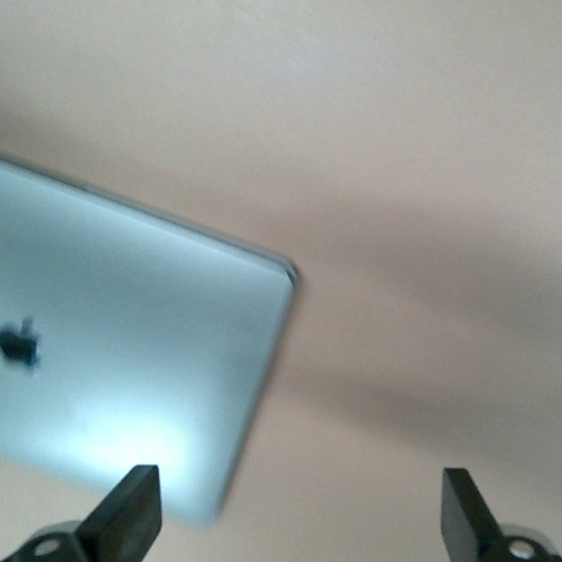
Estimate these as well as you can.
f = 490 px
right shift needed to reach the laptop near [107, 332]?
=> no
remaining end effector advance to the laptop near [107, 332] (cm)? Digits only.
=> 14.0
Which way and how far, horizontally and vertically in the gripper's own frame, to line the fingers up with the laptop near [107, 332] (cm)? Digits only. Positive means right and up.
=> -13.1, 2.5
